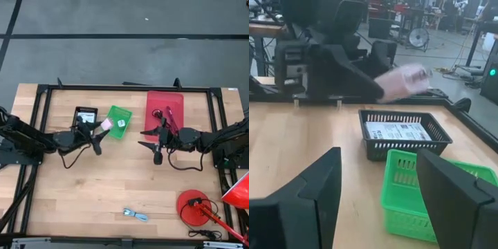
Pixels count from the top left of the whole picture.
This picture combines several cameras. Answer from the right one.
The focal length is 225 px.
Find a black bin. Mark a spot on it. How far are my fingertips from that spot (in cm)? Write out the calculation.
Where the fingertips would meet: at (387, 161), depth ≈ 10.9 cm
Black bin: at (404, 131), depth ≈ 43.0 cm
Ahead = object depth - fingertip depth = 43.0 - 10.9 = 32.1 cm
Right of the fingertips ≈ 6.4 cm
Down from the fingertips ≈ -0.3 cm
Distance = sqrt(ahead^2 + right^2 + down^2) = sqrt(32.1^2 + 6.4^2 + (-0.3)^2) = 32.7 cm
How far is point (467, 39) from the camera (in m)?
4.666
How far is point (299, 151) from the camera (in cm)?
40.2
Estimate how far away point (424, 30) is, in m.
4.969
